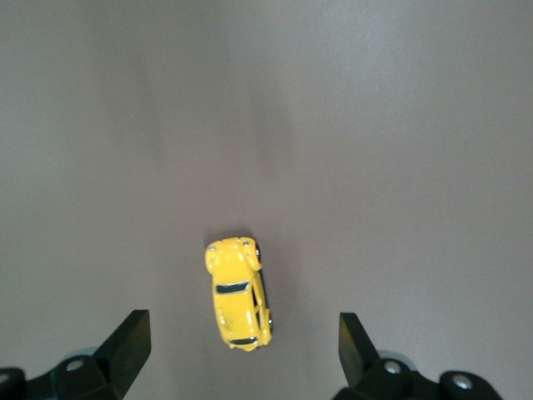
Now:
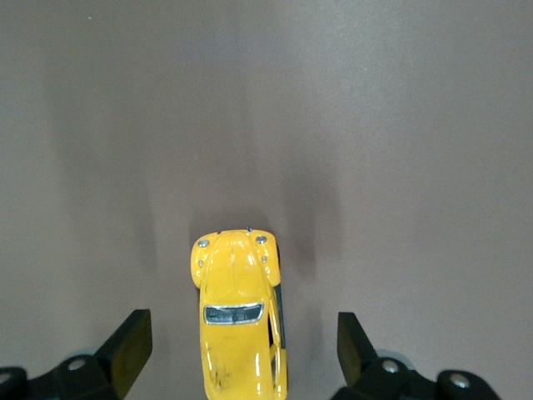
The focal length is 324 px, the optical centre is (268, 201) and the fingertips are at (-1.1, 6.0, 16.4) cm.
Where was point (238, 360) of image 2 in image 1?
[236, 313]
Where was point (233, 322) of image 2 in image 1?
[232, 292]
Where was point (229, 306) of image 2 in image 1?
[229, 284]
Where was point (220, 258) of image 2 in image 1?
[222, 256]
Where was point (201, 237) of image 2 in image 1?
[210, 244]
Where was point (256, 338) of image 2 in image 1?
[245, 301]
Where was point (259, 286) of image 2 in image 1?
[246, 271]
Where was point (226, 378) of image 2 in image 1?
[230, 324]
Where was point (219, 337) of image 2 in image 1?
[224, 301]
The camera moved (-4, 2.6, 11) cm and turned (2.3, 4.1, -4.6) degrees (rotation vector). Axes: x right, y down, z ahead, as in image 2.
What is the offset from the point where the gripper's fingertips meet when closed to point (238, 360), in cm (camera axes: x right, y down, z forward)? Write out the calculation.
In image 1: (236, 313)
Lens distortion: small
With the camera's turn undone = (236, 313) rotated by (-2.3, -4.1, 4.6) degrees = (202, 325)
Parallax in x = 202 − 238 = -36 px
Pixels from centre = 202 − 268 = -66 px
Depth = (focal length × move right − pixels from centre × move ahead) ÷ parallax = (324 × (-4) − (-66) × 11) ÷ (-36) = (-1296 − (-726)) ÷ (-36) = -570 ÷ (-36) = 15.8 cm
Right of the camera = (x − centre x) × depth ÷ focal length = (238 − 268) × 15.8 ÷ 324 = -1.5 cm
Down from the camera = (y − centre y) × depth ÷ focal length = (360 − 201) × 15.8 ÷ 324 = 7.8 cm
From the fingertips = (right, down, depth) − fingertips = (-1.5, 7.8, 15.8) − (-1.1, 6.0, 16.4) = (-0.4, 1.8, -0.6) cm
Between the fingers? no
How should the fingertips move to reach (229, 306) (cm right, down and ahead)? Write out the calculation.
In image 1: (229, 284)
Lens distortion: small
With the camera's turn undone = (229, 284) rotated by (-2.3, -4.1, 4.6) degrees = (197, 295)
Parallax in x = 197 − 229 = -32 px
Pixels from centre = 197 − 268 = -71 px
Depth = (focal length × move right − pixels from centre × move ahead) ÷ parallax = (324 × (-4) − (-71) × 11) ÷ (-32) = (-1296 − (-781)) ÷ (-32) = -515 ÷ (-32) = 16.1 cm
Right of the camera = (x − centre x) × depth ÷ focal length = (229 − 268) × 16.1 ÷ 324 = -1.9 cm
Down from the camera = (y − centre y) × depth ÷ focal length = (306 − 201) × 16.1 ÷ 324 = 5.2 cm
From the fingertips = (right, down, depth) − fingertips = (-1.9, 5.2, 16.1) − (-1.1, 6.0, 16.4) = (-0.8, -0.8, -0.3) cm
Between the fingers? yes
